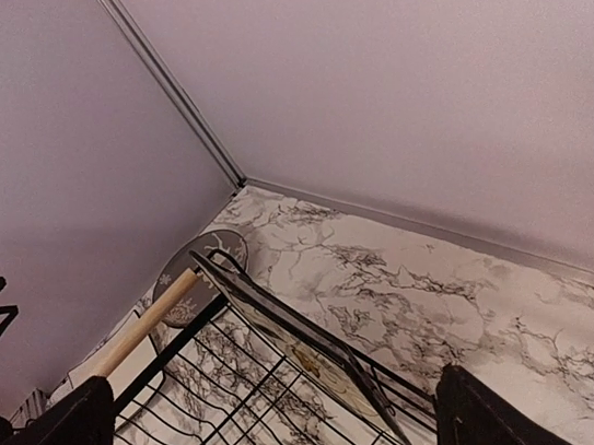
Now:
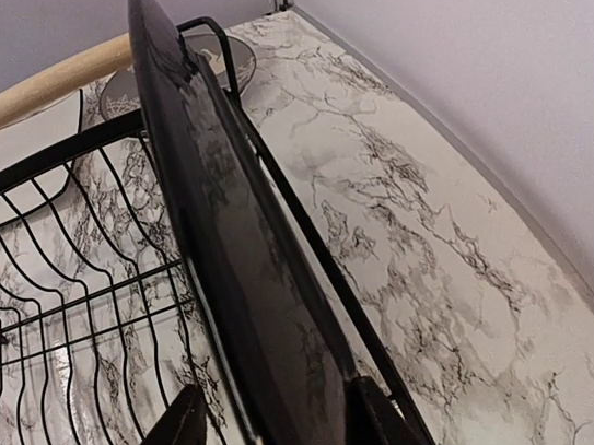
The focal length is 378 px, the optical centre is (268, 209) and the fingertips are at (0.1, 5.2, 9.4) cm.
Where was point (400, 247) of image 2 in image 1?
[384, 306]
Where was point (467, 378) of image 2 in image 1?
[460, 353]
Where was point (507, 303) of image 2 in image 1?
[464, 298]
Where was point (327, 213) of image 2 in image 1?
[334, 312]
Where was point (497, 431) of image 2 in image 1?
[495, 371]
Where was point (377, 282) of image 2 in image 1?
[380, 333]
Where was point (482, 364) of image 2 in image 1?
[465, 340]
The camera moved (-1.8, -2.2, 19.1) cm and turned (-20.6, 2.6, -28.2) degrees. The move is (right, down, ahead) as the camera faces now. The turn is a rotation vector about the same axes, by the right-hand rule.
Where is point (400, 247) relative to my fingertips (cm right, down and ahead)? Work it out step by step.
Same point in image 1: (384, 306)
Lens distortion: small
With the camera's turn undone = (384, 306) rotated by (20.6, -2.6, 28.2) degrees = (337, 210)
Shift in x = 337 - 400 = -63 px
Pixels from centre = 337 - 268 = 69 px
Depth = (focal length * move right - pixels from centre * move ahead) / shift = (378 * (-1.8) - 69 * 19.1) / (-63) = (-680.4 - 1317.9) / (-63) = -1998.3 / (-63) = 31.7 cm
Right of the camera: about 11.6 cm
Down from the camera: about 3.3 cm
From the fingertips = (right, down, depth) - fingertips = (11.6, 3.3, 31.7) - (0.1, 5.2, 9.4) = (11.5, -1.9, 22.3) cm
Is that point where the fingertips would close? no
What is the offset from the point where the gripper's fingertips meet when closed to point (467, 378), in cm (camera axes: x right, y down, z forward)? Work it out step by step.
Same point in image 1: (460, 353)
Lens distortion: too large to triangulate
Depth: about 23.5 cm
Right of the camera: about 14.8 cm
Down from the camera: about 12.6 cm
From the fingertips = (right, down, depth) - fingertips = (14.8, 12.6, 23.5) - (0.1, 5.2, 9.4) = (14.7, 7.4, 14.1) cm
Is that point where the fingertips would close? no
